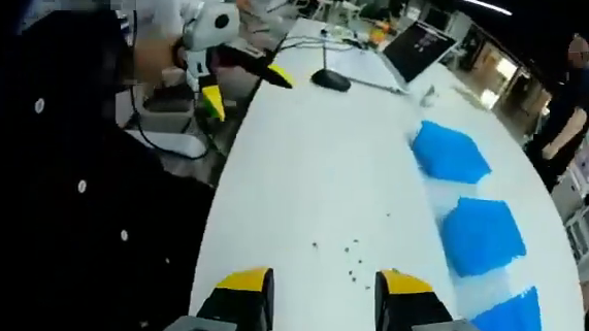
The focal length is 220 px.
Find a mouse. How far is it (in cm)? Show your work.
Location: (326, 78)
Opposite edges: (312, 74), (350, 85)
Size in pixels = √((350 - 312)² + (85 - 74)²) = 40 px
Real size ≈ 9.8 cm
Distance from the camera = focal length × real size / size in pixels = 220 × 9.8 / 40 = 53.9 cm
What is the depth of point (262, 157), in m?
0.314
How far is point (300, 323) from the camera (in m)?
0.181
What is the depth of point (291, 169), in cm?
31.2
